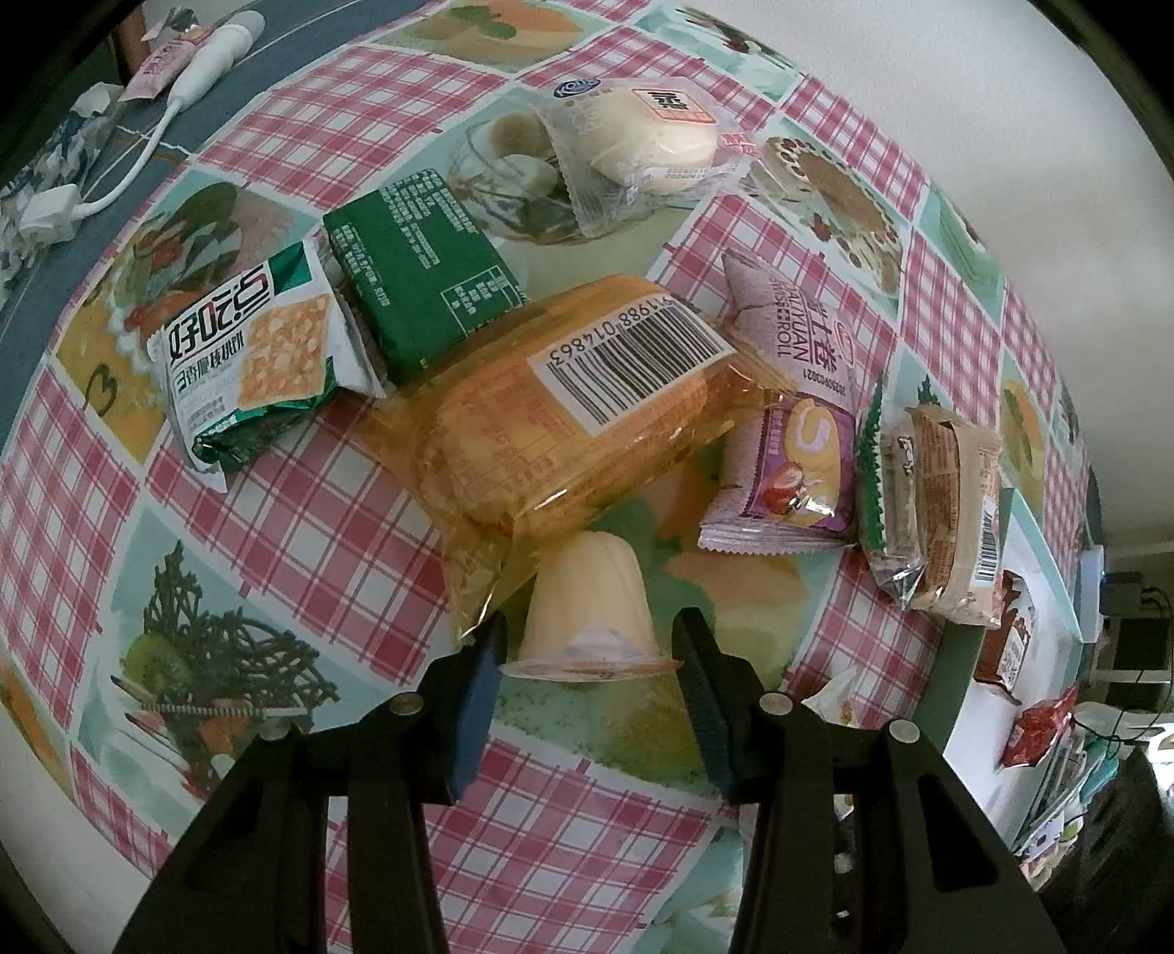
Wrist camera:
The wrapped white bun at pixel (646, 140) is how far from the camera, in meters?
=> It's roughly 0.123 meters from the lens.
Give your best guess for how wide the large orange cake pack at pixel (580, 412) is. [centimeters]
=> It measures about 5.5 centimeters.
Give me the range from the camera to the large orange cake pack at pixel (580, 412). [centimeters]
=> Estimated at 9.6 centimeters.
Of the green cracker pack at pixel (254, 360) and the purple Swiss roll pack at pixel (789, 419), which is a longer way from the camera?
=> The purple Swiss roll pack is further away.
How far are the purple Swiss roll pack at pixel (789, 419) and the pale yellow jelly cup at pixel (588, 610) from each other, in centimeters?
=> About 8.0 centimeters apart.
